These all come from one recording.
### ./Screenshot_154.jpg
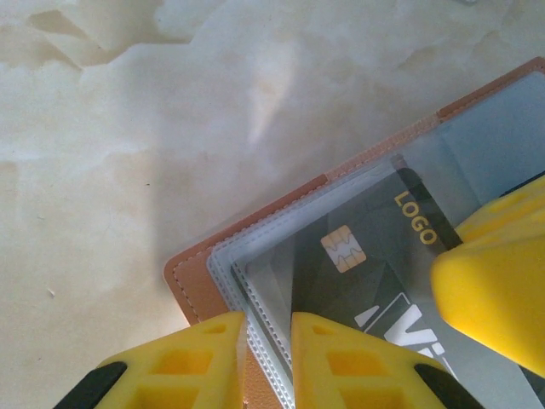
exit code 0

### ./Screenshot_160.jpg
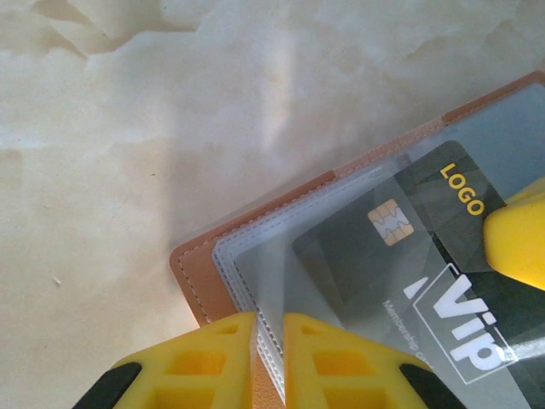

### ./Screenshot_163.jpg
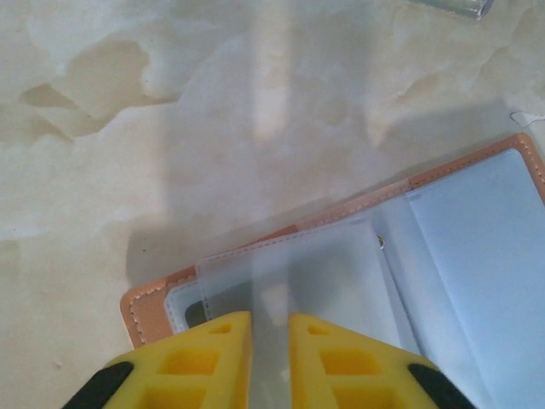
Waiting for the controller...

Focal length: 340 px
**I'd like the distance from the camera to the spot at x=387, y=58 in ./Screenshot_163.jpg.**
roughly 12.6 cm

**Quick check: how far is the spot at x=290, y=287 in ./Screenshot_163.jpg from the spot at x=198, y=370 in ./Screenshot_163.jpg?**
roughly 3.8 cm

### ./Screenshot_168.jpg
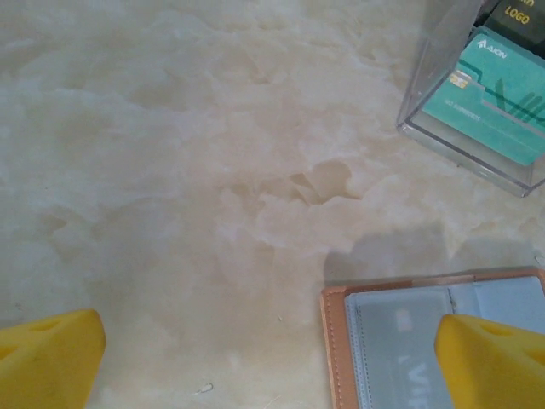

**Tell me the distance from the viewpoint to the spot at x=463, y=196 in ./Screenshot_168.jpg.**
roughly 22.5 cm

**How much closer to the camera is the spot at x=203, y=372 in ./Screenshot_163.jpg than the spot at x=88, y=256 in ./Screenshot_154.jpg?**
2.2 cm

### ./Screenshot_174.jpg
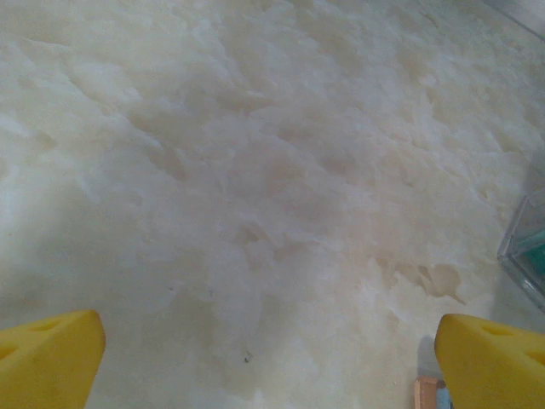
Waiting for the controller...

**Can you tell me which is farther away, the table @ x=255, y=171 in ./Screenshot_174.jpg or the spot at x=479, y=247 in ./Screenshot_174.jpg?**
the spot at x=479, y=247 in ./Screenshot_174.jpg

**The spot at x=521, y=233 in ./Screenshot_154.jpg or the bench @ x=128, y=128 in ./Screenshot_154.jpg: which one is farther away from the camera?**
the bench @ x=128, y=128 in ./Screenshot_154.jpg

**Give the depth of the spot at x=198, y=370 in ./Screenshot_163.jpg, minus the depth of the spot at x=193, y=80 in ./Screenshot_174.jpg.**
-15.5 cm

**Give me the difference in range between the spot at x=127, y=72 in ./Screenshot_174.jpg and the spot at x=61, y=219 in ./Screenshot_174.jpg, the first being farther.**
roughly 4.5 cm

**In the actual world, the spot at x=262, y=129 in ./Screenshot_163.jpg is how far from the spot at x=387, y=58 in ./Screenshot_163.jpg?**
roughly 5.7 cm

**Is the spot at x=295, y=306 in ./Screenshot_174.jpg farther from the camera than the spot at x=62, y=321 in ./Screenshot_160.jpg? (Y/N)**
Y

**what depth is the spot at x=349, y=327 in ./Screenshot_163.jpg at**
roughly 10.3 cm

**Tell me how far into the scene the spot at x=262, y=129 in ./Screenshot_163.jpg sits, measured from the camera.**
roughly 11.4 cm

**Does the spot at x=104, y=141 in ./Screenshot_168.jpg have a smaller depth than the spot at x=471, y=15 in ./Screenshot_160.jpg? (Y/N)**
N

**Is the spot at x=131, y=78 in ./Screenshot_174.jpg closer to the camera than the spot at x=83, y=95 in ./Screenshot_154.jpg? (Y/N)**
N

